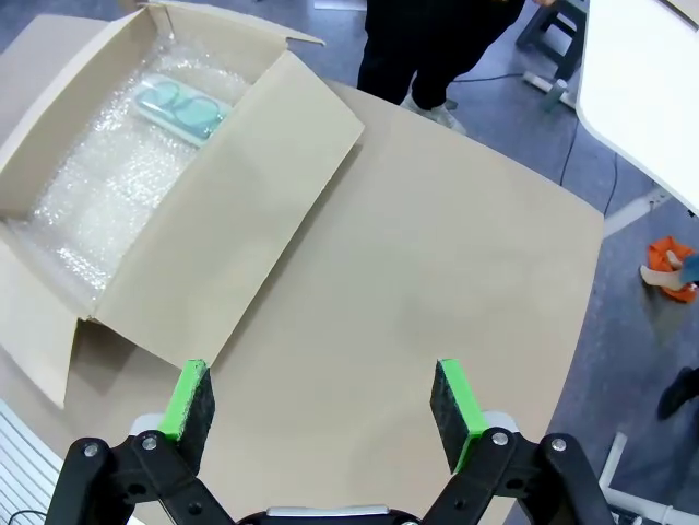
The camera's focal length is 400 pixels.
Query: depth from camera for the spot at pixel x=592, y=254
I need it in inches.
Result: 17.7
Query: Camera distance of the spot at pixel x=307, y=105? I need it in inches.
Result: 15.8
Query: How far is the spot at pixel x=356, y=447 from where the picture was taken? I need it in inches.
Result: 14.9
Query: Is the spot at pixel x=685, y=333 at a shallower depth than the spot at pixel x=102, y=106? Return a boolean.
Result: false
